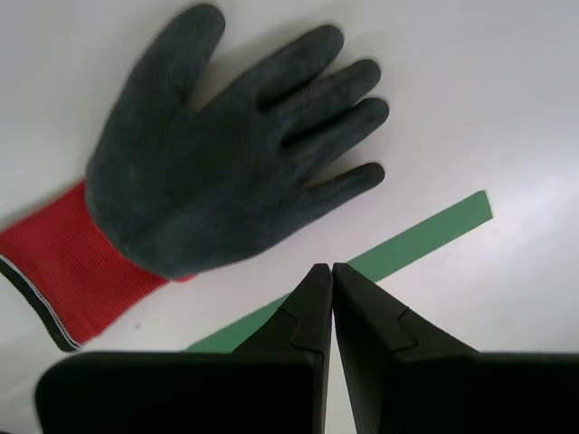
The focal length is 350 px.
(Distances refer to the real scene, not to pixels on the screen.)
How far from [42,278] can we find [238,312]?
0.387 ft

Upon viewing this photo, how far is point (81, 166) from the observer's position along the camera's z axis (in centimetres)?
20.8

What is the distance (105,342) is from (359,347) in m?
0.217

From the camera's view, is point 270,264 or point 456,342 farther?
point 270,264

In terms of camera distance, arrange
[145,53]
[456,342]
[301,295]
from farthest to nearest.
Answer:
[145,53]
[301,295]
[456,342]

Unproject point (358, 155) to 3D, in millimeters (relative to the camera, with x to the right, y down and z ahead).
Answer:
(45, -42, 236)

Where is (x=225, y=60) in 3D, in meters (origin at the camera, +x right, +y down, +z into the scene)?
(-0.039, -0.094, 0.209)

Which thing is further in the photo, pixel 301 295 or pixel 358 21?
pixel 358 21

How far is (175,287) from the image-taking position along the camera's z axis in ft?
0.764

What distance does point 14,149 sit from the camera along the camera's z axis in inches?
7.87

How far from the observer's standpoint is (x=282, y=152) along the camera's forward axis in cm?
20.1

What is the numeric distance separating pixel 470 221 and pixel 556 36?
5.42 inches

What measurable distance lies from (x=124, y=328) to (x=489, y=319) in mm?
282

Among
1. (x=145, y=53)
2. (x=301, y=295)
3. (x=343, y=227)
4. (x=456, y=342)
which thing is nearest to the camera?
(x=456, y=342)

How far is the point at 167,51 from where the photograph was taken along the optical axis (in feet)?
0.601

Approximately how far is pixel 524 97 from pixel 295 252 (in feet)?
0.640

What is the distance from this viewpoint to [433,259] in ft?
0.872

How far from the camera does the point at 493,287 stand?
0.282 metres

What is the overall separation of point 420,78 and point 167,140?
0.165 metres

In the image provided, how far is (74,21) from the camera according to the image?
19.3 cm

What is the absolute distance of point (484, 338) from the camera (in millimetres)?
296

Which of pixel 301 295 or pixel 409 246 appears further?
pixel 409 246

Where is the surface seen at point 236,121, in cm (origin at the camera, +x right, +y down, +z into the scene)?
(-3.0, -5.3, 19.2)
